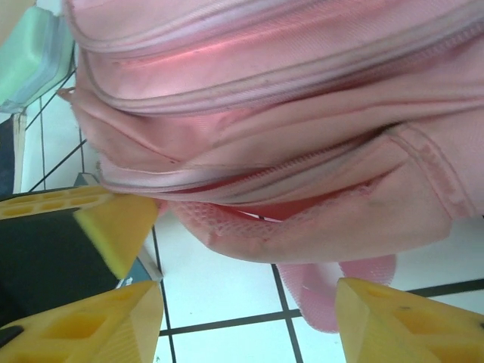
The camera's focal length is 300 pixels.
Robot, how far up or down in your own frame do you need to shift to line up with the pink backpack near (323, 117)?
Up: 50 millimeters.
How far is the pink backpack in front of your fingers, counting only the gripper's forward direction?
21 millimeters.
The pink backpack left of the gripper?
No.
